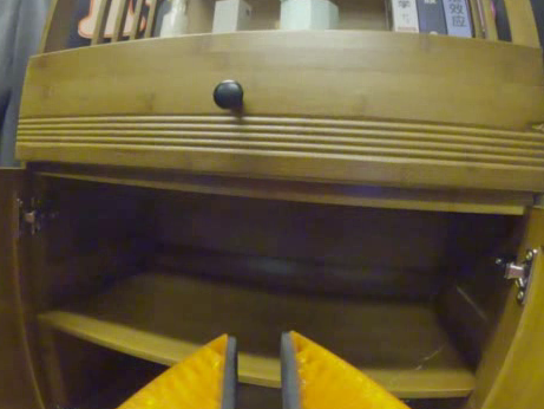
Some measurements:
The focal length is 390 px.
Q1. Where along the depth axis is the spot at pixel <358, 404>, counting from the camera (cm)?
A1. 9.7 cm

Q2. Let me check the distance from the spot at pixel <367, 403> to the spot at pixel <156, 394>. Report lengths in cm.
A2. 6.4 cm

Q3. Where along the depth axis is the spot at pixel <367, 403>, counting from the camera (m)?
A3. 0.097 m

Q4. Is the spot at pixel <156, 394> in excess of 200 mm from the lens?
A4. no

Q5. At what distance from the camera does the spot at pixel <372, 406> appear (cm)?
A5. 9.5 cm

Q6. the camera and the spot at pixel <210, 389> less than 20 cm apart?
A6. yes

